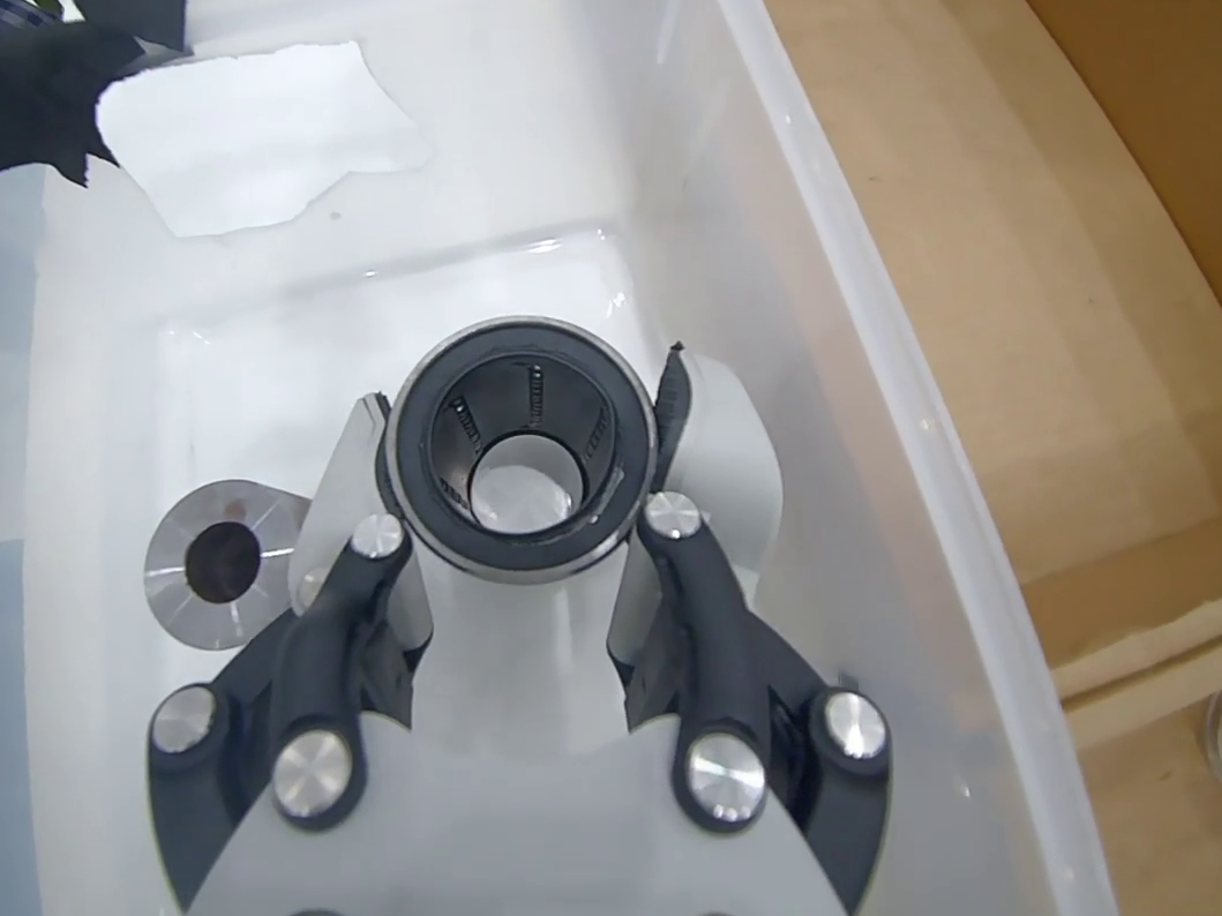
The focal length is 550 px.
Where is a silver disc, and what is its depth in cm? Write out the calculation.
Position in the image: (224, 567)
Opposite edges: (204, 648), (238, 480)
Span in pixels = √((238 - 204)² + (648 - 480)²) = 171 px
True span ≈ 3.8 cm
Depth = focal length · true span / span in pixels = 550 · 3.8 / 171 = 12.2 cm
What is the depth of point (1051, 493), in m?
0.17
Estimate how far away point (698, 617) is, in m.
0.07
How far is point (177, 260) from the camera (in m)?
0.17
